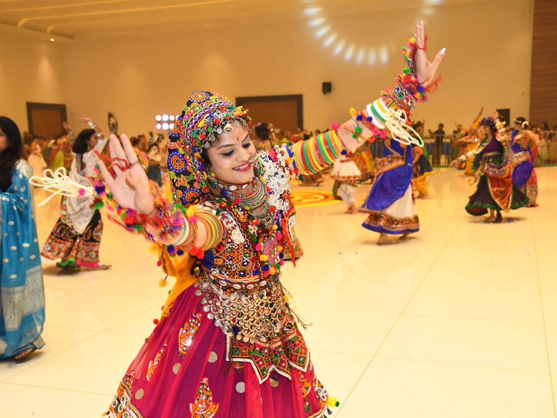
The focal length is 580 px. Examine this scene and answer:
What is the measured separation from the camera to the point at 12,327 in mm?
3207

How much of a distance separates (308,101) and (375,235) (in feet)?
41.0

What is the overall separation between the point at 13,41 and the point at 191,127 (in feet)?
63.7

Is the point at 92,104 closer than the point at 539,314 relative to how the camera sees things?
No

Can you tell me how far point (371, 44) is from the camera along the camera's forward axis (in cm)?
1764

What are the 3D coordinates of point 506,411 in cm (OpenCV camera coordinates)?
(102, 91, 260)

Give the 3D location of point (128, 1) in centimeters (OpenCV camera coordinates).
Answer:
(-402, -557, 1554)

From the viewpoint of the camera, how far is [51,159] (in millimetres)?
13442

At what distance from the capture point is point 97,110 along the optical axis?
2096cm

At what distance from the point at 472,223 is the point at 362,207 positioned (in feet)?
6.24

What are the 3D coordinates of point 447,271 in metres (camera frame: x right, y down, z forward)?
(1.46, 0.55, 5.04)

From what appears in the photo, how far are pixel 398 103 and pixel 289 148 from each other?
0.39 metres

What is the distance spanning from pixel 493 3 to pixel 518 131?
31.7ft

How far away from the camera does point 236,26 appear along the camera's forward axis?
1888 cm

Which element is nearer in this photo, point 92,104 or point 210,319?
point 210,319

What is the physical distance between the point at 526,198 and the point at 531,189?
4.07 feet

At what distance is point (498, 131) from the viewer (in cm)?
729

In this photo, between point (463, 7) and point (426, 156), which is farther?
point (463, 7)

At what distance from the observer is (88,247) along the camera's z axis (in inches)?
212

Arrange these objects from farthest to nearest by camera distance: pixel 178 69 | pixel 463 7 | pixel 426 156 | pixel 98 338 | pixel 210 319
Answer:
pixel 178 69 → pixel 463 7 → pixel 426 156 → pixel 98 338 → pixel 210 319

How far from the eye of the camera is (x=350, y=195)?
28.6ft

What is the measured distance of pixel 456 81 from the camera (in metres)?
17.1

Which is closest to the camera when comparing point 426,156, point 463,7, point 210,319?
point 210,319
